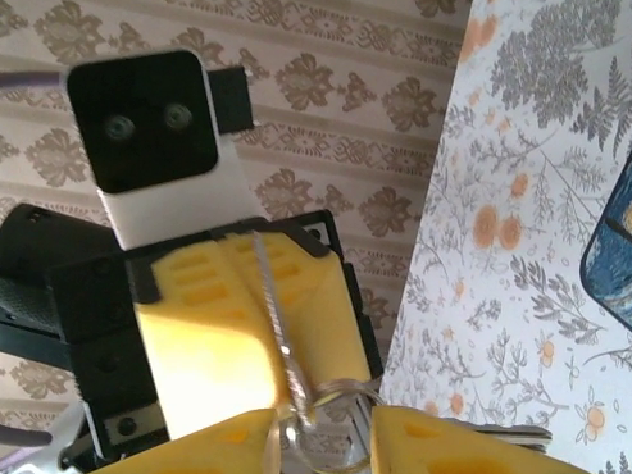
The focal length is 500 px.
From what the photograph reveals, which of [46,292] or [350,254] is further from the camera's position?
[350,254]

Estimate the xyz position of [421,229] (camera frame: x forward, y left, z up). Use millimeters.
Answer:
(588, -123, 8)

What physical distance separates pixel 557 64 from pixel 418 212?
31.3cm

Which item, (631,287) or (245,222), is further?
(631,287)

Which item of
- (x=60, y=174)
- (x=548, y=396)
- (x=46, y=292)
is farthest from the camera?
(x=60, y=174)

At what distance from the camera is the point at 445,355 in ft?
1.603

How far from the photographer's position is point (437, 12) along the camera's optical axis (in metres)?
0.617

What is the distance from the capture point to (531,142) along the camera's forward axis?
400 millimetres

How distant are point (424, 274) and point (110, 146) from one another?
45.4 cm

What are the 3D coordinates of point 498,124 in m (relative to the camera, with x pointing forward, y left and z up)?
(0.452, -0.165, 0.102)

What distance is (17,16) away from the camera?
1.792 ft

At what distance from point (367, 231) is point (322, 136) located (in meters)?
0.139

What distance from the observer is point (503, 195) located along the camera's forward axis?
0.429 meters

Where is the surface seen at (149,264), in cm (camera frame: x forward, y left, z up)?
(15.3, 5.1, -0.8)

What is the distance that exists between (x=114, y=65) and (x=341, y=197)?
0.514 meters

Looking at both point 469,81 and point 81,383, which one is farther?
point 469,81

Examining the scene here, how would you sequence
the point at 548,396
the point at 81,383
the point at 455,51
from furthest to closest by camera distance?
the point at 455,51 > the point at 548,396 > the point at 81,383

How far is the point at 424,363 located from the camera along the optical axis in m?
0.530

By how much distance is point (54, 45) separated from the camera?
0.559m

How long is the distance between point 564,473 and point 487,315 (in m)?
0.379

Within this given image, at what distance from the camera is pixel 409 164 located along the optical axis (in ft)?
2.156

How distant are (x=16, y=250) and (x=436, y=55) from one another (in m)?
0.549

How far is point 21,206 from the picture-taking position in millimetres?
240
